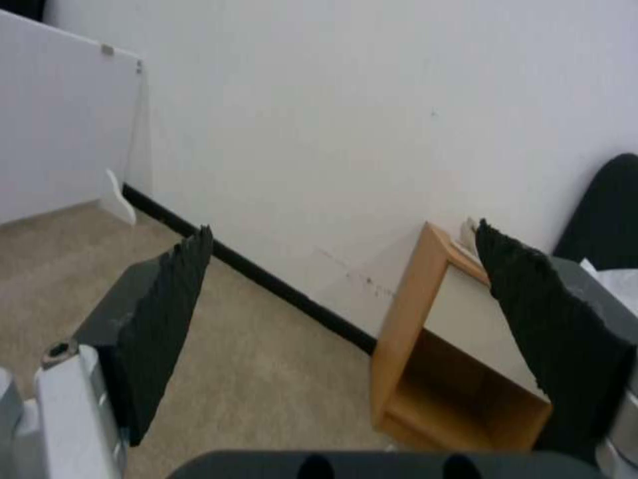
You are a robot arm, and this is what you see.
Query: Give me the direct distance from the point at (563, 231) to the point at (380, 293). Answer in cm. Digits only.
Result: 61.4
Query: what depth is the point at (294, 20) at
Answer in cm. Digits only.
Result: 105.7
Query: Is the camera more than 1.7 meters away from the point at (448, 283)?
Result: No
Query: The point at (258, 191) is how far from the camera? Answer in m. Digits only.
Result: 1.181
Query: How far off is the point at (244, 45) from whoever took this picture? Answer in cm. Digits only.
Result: 109.5
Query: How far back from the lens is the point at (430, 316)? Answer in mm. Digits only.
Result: 837
